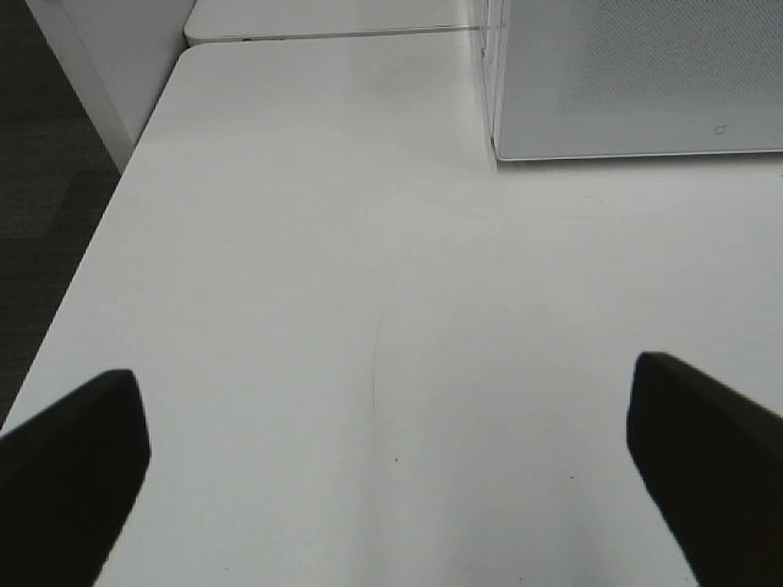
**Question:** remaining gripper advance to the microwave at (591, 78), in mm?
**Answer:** Roughly 379 mm ahead of the tips.

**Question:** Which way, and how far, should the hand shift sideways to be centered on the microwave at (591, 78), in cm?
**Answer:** Just about 15.9 cm to the right.

